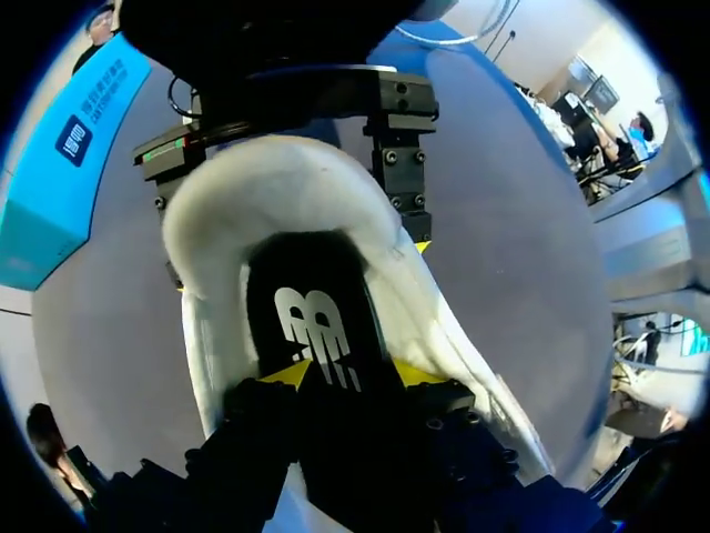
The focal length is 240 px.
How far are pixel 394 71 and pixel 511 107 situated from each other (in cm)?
31.1

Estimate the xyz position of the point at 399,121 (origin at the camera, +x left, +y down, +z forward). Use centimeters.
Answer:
(-1.8, -5.7, 7.5)

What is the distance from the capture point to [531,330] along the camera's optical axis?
15.9 cm

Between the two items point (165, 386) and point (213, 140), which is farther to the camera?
point (165, 386)

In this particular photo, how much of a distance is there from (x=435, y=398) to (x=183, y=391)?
0.169 meters

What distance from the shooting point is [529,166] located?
19.4cm

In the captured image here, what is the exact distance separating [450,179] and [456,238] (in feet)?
0.173

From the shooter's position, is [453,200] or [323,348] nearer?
[323,348]

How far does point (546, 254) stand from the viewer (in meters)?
0.174

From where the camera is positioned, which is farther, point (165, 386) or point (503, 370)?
point (503, 370)

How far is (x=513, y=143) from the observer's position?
197 millimetres

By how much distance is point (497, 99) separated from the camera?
21.4cm

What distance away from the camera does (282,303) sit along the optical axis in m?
0.098

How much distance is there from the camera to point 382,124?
0.256ft

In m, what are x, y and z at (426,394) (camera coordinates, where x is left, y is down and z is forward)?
(-0.025, 0.042, 0.070)

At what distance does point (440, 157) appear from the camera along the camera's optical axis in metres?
0.177

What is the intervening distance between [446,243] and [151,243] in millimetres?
235

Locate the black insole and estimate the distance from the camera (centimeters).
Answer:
(316, 321), 9.9 centimeters
